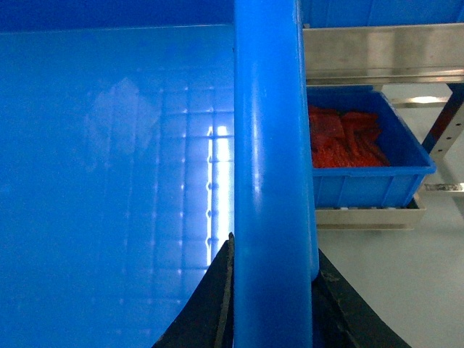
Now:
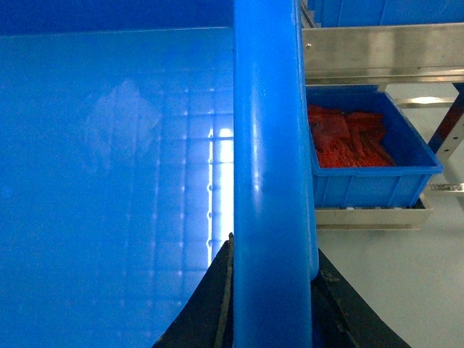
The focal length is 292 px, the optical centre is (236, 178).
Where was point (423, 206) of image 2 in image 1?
[417, 206]
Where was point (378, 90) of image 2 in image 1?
[373, 90]
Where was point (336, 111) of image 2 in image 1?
[331, 111]
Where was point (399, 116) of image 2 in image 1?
[393, 116]
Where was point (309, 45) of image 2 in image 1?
hidden
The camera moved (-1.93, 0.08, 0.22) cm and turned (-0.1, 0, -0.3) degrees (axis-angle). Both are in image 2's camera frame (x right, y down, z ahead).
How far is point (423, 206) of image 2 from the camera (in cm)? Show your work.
Same point in image 1: (417, 206)
Lens distortion: small
Without the rotation = (417, 206) rotated by (0.1, 0, 0.3) degrees = (417, 206)
Disparity in x = 417 - 423 = -6 px, too small to triangulate
Depth by eye ~ 93.6 cm
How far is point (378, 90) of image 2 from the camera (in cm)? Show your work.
Same point in image 1: (373, 90)
Lens distortion: small
Without the rotation = (373, 90) rotated by (0.1, 0, 0.3) degrees = (374, 90)
Disparity in x = 374 - 378 = -4 px, too small to triangulate
Depth by eye ~ 117.5 cm
